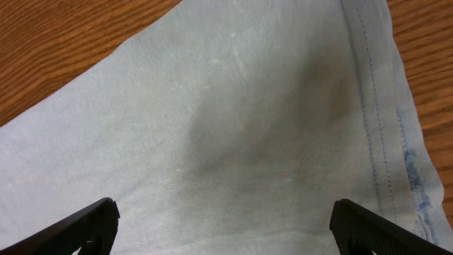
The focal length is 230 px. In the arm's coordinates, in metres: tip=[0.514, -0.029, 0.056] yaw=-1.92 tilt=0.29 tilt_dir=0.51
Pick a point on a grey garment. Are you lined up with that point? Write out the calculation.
Grey garment: pixel (236, 123)
Where the gripper would land: (244, 159)
Offset right in the image ≈ -0.005 m
Offset up in the image ≈ 0.024 m
Image right, in the arm's axes = (cos(yaw), sin(yaw)) = (cos(-1.92), sin(-1.92)) = (-0.342, -0.940)
Image up, in the arm's axes = (-sin(yaw), cos(yaw)) = (0.940, -0.342)
Move = offset right · image right + offset up · image up = -0.005 · (-0.342, -0.940) + 0.024 · (0.940, -0.342) = (0.024, -0.004) m
Goal = tip + move = (0.514, -0.029) + (0.024, -0.004) = (0.538, -0.033) m
Distance to move = √(0.024² + (-0.004)²) = 0.024 m
Lined up (within 0.02 m)? 0.024 ≥ 0.02, so no
